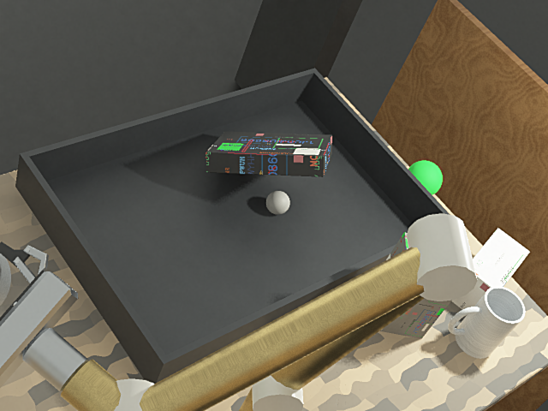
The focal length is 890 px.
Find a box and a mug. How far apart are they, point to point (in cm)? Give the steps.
Box: pixel (493, 266), depth ≈ 145.7 cm
Mug: pixel (485, 324), depth ≈ 137.5 cm
Difference across the image ≈ 9.0 cm
Depth difference = 145.7 − 137.5 = 8.2 cm
Distance = √(difference across the image² + depth difference²) = √(9.0² + 8.2²) = 12.2 cm
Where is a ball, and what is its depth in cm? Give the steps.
Location: (427, 175)
Edge pixels: (417, 162), (439, 186)
Size in pixels = √((439 − 417)² + (186 − 162)²) = 33 px
Real size ≈ 5.8 cm
Distance = focal length × real size / size in pixels = 890 × 5.8 / 33 = 156.4 cm
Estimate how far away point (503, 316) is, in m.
1.428
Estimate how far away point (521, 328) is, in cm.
150.1
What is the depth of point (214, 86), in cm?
310.8
